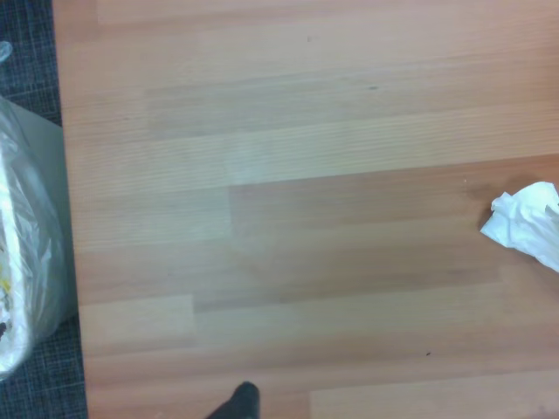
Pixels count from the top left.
How much farther from the camera is the spot at pixel column 30, row 103 than the spot at pixel column 504, row 123 in centimeters?
Answer: 64.1
How far is the spot at pixel column 438, row 237 from me, looking through this camera in centimeters?
Answer: 42.1
Is the camera more than 69 centimetres away from the tissue at column 527, row 224?
Answer: No.
Compute the norm of the vector from the tissue at column 527, row 224 to the spot at pixel column 382, row 381. Use centimeters.
Answer: 16.7
camera to the spot at pixel column 269, row 110 distance pls
Use centimeters.
Answer: 42.1
camera to the spot at pixel column 382, row 381 distance pls
Use centimeters.
Answer: 41.8
Does the spot at pixel column 326, row 337 sit beyond the 84 centimetres mark from the camera?
Answer: No.
Report the depth value at the spot at pixel column 251, row 52. Use centimeters.
Answer: 42.1
